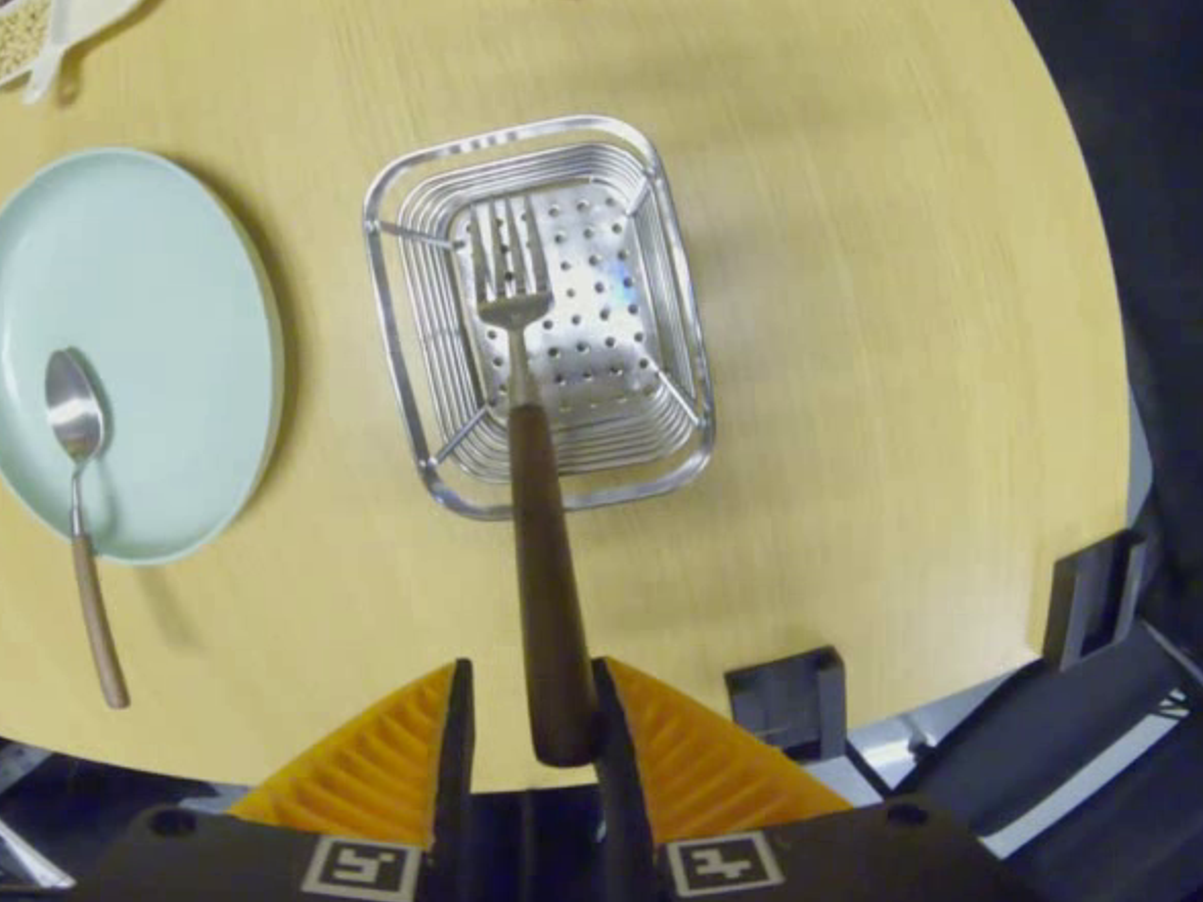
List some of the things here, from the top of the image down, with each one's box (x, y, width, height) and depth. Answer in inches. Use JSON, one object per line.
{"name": "silver metal basket", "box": [362, 115, 352, 405], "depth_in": 9.6}
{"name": "spoon with brown handle", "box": [45, 348, 84, 362], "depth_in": 10.2}

